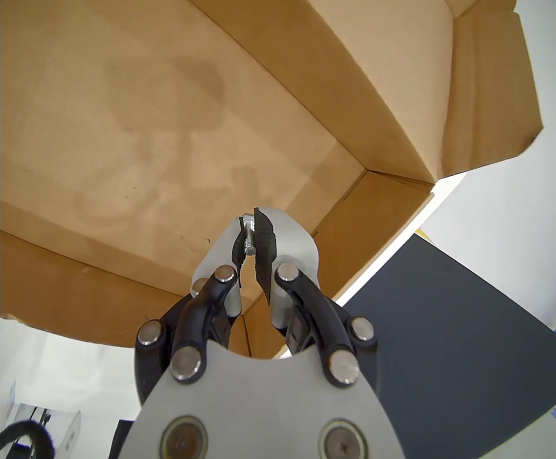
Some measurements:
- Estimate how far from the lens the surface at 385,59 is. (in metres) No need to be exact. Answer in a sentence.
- In this image, the depth of the surface at 385,59 is roughly 0.10 m.
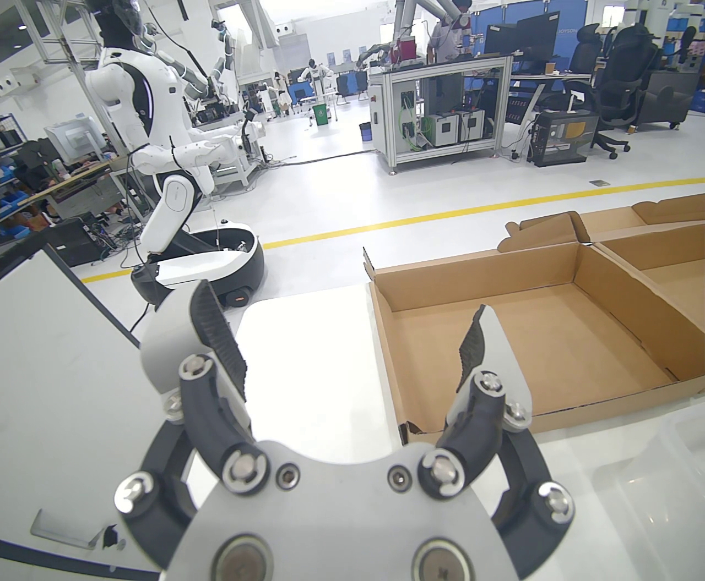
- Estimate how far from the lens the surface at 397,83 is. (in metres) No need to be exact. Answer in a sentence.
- In this image, the depth of the surface at 397,83 is roughly 2.45 m.
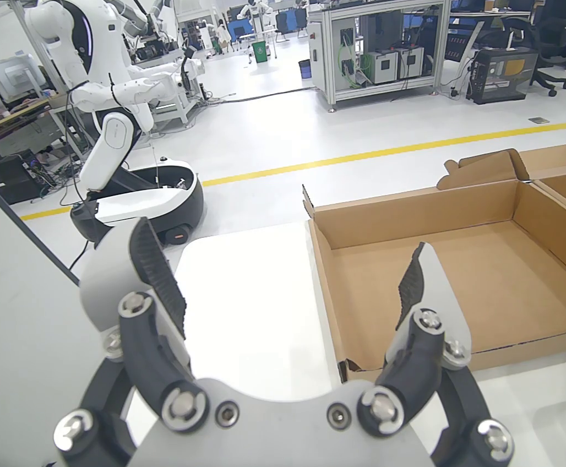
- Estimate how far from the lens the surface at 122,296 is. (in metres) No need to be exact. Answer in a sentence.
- In this image, the depth of the surface at 122,296 is roughly 0.09 m.
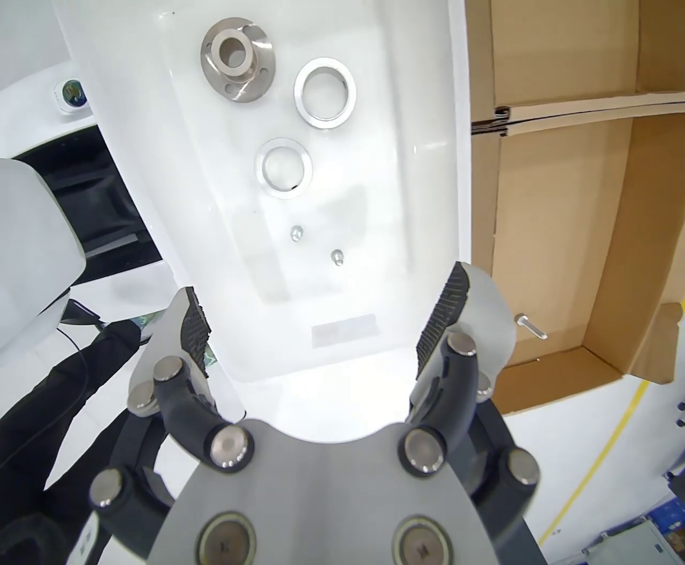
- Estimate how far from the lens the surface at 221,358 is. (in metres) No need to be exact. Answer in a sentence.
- In this image, the depth of the surface at 221,358 is roughly 0.32 m.
